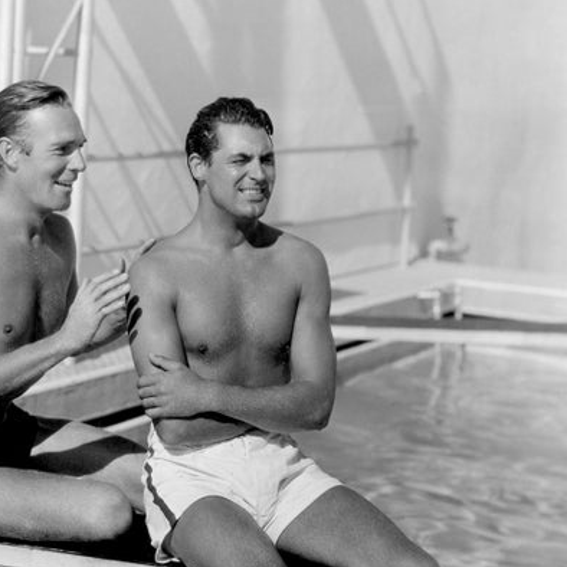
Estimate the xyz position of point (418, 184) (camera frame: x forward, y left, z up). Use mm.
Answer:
(10724, -800, 584)

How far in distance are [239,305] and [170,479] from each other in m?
0.32

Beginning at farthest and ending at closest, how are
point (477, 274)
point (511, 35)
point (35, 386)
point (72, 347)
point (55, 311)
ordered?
point (511, 35) → point (477, 274) → point (35, 386) → point (55, 311) → point (72, 347)

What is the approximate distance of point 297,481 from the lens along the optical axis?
9.75ft

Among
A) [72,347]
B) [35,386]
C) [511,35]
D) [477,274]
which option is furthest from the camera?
[511,35]

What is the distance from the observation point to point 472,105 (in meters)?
11.3

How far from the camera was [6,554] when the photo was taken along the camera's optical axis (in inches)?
117

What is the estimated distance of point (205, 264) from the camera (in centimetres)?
300

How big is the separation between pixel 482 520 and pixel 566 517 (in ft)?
0.98

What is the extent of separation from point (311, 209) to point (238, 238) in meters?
6.55

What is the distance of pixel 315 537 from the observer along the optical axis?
2.86m

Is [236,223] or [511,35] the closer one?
[236,223]

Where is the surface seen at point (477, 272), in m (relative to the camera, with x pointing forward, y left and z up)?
(9.86, -1.06, 0.06)

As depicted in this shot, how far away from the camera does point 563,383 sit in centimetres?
861

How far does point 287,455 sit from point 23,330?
569 mm

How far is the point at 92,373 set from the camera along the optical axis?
6.28 m

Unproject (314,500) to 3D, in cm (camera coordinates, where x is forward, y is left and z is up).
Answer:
(292, -5, -36)

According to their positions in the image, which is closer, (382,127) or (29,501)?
(29,501)

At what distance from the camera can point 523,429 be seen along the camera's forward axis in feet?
24.0

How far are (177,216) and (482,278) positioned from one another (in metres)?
2.05

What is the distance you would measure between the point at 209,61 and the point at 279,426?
18.4 ft

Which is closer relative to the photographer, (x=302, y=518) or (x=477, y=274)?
(x=302, y=518)

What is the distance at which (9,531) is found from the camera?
10.1 feet
